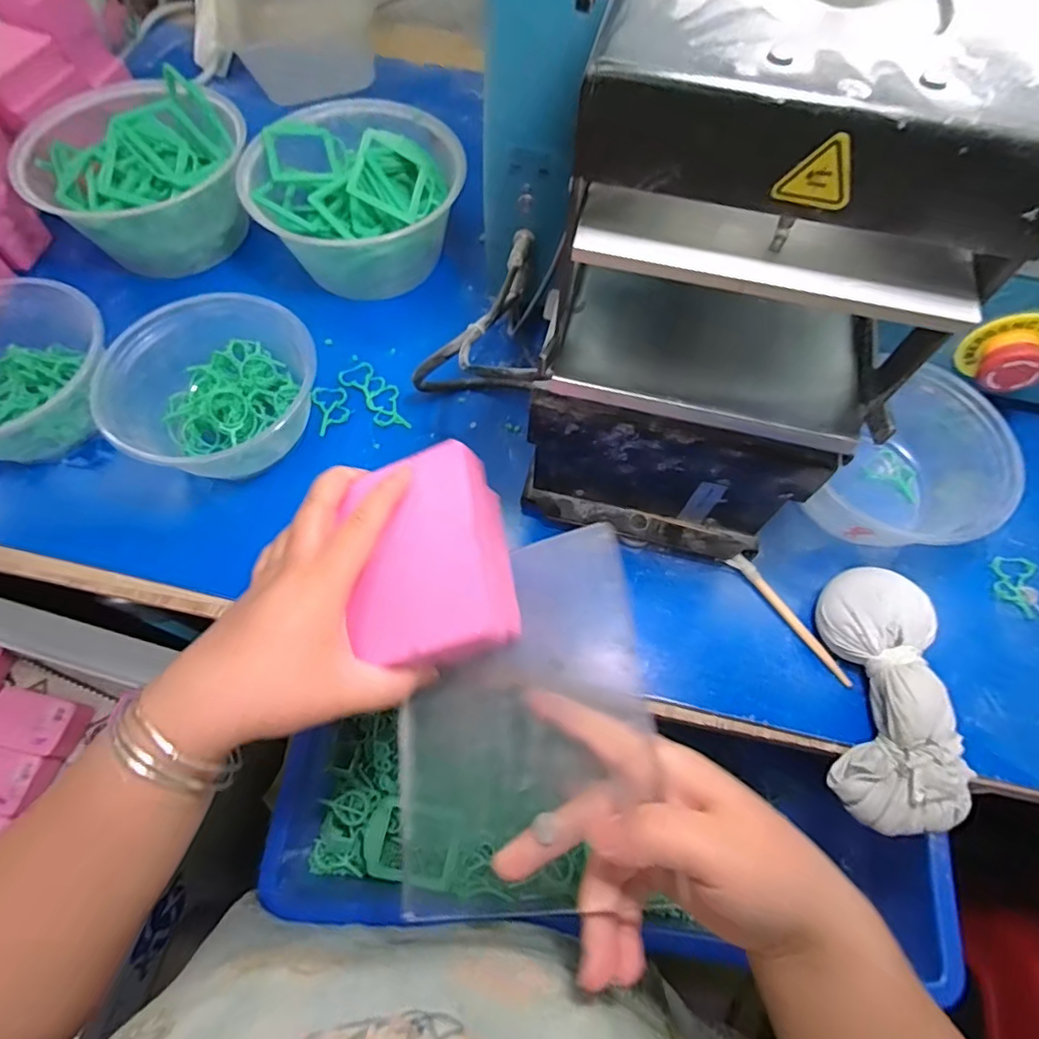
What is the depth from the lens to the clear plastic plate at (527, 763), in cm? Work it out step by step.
Opposite edges: (519, 547), (532, 909)
Actual size parallel to the image plane ≈ 18.2 cm
Size in the image = √((532 - 519)² + (909 - 547)²) = 362 px
Focal length ≈ 560 px
Depth = focal length × actual size / size in the image = 560 × 18.2 / 362 = 28.2 cm
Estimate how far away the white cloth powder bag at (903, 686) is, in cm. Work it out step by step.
Opposite edges: (884, 568), (904, 836)
Actual size parallel to the image plane ≈ 15.2 cm
Size in the image = √((904 - 884)² + (836 - 568)²) = 269 px
Depth = focal length × actual size / size in the image = 560 × 15.2 / 269 = 31.6 cm
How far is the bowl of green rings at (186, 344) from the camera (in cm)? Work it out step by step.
Opposite edges: (90, 385), (313, 385)
Actual size parallel to the image plane ≈ 15.5 cm
Size in the image = 313 - 90 = 223 px
Depth = focal length × actual size / size in the image = 560 × 15.5 / 223 = 38.9 cm
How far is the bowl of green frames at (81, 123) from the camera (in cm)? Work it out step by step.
Opposite edges: (8, 175), (236, 175)
Actual size parallel to the image plane ≈ 18.4 cm
Size in the image = 236 - 8 = 228 px
Depth = focal length × actual size / size in the image = 560 × 18.4 / 228 = 45.2 cm
